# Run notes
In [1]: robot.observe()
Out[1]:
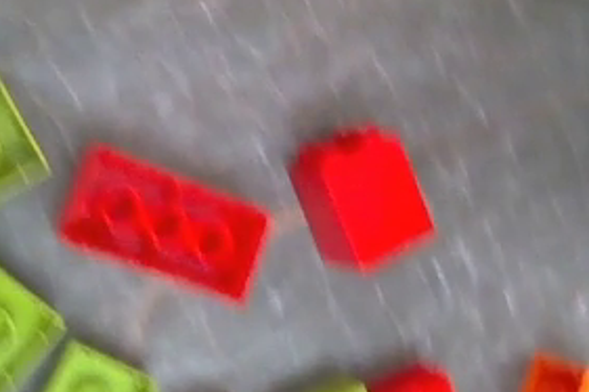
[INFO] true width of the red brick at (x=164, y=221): 3 cm
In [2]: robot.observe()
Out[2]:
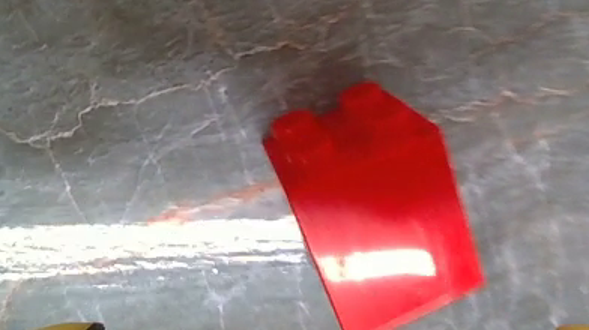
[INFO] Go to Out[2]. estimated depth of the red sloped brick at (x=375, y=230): 11 cm
